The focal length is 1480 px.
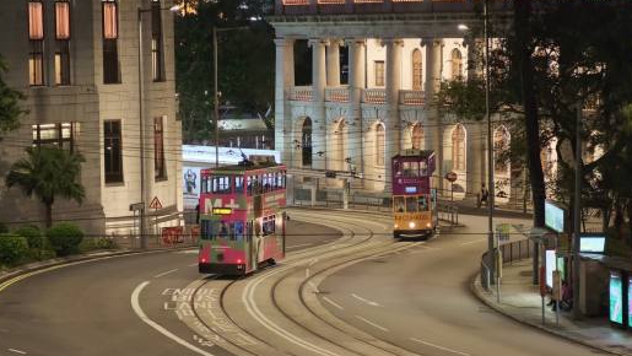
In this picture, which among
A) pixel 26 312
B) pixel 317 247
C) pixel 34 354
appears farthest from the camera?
pixel 317 247

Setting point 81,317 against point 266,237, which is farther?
point 266,237

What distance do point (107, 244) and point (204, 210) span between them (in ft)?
48.4

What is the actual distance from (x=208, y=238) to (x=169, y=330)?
13131 mm

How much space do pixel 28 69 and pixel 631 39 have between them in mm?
38394

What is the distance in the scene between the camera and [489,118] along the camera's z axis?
65.8 meters

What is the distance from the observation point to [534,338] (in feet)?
166

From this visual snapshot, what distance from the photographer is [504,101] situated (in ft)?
229

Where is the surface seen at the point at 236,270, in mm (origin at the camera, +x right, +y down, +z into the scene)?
(-3448, 4005, 63982)

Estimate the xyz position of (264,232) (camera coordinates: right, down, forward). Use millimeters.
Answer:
(-2292, 2429, 65825)

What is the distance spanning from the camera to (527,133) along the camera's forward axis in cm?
6392

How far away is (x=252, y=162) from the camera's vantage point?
64.9m

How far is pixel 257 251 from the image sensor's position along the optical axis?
65635 millimetres

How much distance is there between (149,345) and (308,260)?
83.4ft

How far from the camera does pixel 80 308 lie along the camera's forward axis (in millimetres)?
55159

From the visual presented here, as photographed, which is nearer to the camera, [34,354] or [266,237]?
[34,354]

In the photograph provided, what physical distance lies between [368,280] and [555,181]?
30.6 ft

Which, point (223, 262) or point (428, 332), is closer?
point (428, 332)

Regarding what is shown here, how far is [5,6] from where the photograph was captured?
7851cm

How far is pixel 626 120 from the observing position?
166 ft

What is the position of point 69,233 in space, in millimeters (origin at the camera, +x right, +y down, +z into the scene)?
(-11854, 2684, 71243)

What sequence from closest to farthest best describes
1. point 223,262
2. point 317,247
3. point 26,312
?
point 26,312 → point 223,262 → point 317,247

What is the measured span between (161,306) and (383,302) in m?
8.79
